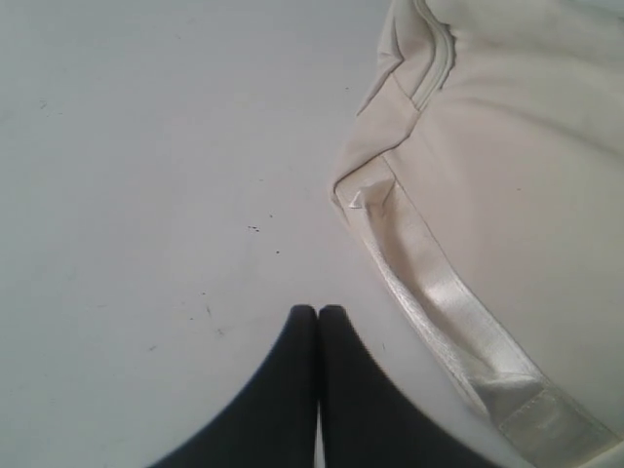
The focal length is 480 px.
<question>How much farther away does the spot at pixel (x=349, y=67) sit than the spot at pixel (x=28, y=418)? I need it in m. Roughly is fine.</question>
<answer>around 0.25 m</answer>
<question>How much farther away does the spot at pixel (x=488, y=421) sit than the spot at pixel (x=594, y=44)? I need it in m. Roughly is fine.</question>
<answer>around 0.06 m</answer>
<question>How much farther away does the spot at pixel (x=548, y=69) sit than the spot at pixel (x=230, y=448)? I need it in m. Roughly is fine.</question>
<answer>around 0.15 m</answer>
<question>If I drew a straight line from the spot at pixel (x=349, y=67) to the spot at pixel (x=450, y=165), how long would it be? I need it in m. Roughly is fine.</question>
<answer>around 0.25 m</answer>
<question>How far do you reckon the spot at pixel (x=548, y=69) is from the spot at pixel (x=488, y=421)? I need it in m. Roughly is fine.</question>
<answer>around 0.16 m</answer>
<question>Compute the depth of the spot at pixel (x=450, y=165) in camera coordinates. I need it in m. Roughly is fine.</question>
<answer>around 0.27 m</answer>
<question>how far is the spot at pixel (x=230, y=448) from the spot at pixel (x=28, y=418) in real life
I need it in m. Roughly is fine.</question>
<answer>around 0.23 m</answer>
